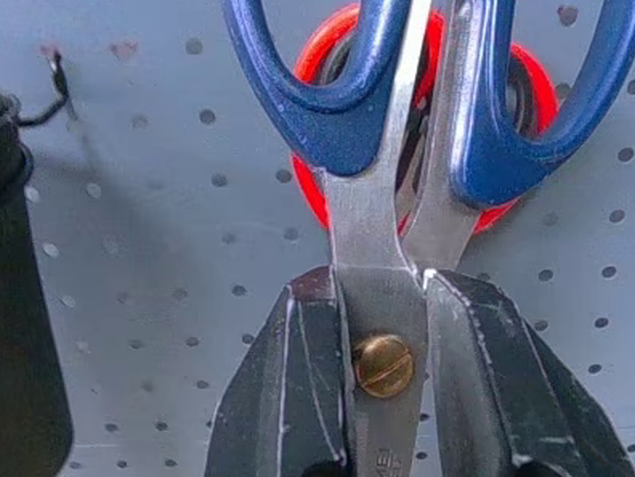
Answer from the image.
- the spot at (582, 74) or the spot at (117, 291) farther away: The spot at (117, 291).
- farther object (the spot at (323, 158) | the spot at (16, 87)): The spot at (16, 87).
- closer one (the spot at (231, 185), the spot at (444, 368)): The spot at (444, 368).
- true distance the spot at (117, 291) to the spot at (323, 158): 18cm.
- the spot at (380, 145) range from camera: 9cm.
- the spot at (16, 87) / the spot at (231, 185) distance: 8cm.
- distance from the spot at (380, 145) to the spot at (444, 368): 3cm.
